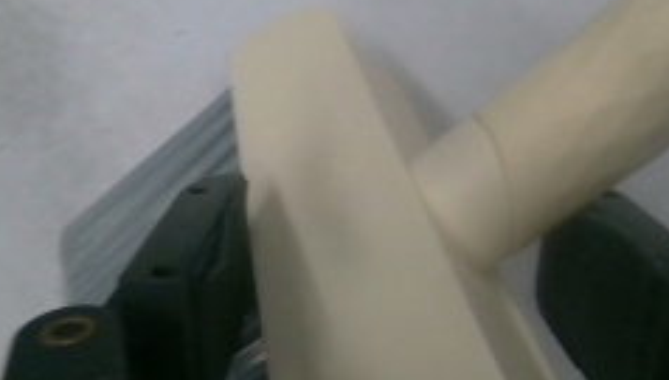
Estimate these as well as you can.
Q1. Estimate how far from the lens point x=406, y=159 is. Measure in mm. Use a full sentence.
A1. In camera coordinates, point x=406, y=159 has a depth of 96 mm.

Q2. Depth of the brush at x=372, y=330 from the viewer? Measure in mm. Use a full sentence.
A2. The range from the camera to the brush at x=372, y=330 is 76 mm.

Q3. Say how far point x=212, y=325 is from the brush at x=372, y=330. Measure in mm. Use a full sentence.
A3. The straight-line distance between point x=212, y=325 and the brush at x=372, y=330 is 20 mm.

Q4. Can you tell how far point x=347, y=18 is from the camera? Measure in mm. Use a full sentence.
A4. The distance from the camera to point x=347, y=18 comes out to 170 mm.

